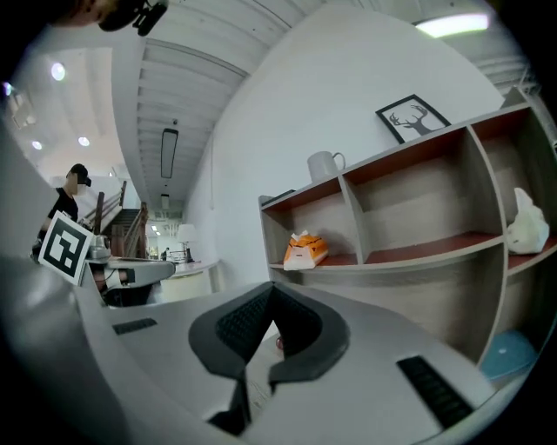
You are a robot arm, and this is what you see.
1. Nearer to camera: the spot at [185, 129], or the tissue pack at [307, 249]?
The nearer one is the tissue pack at [307, 249].
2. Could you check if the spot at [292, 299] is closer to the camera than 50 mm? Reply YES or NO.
NO.
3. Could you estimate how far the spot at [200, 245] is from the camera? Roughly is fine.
Approximately 1868 mm.
